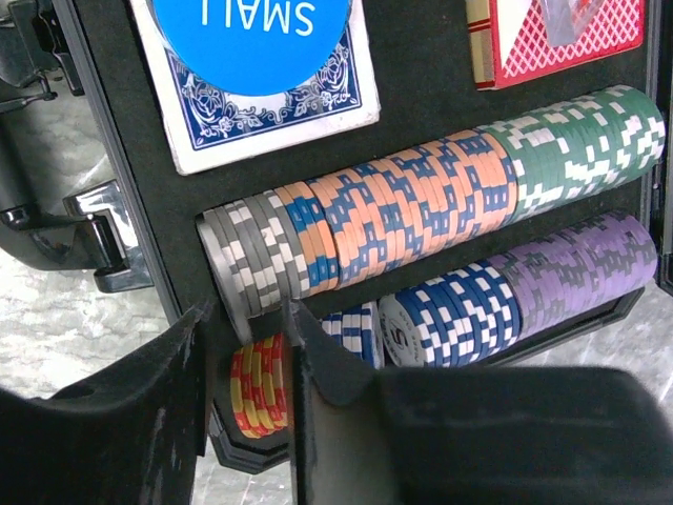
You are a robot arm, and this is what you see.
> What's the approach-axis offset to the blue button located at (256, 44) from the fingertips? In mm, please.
32 mm
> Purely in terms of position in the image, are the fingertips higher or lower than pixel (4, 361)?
Higher
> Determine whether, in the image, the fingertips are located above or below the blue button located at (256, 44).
Below
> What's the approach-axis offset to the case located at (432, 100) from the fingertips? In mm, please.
58 mm
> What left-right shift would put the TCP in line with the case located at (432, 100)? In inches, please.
Right by 2.4 in
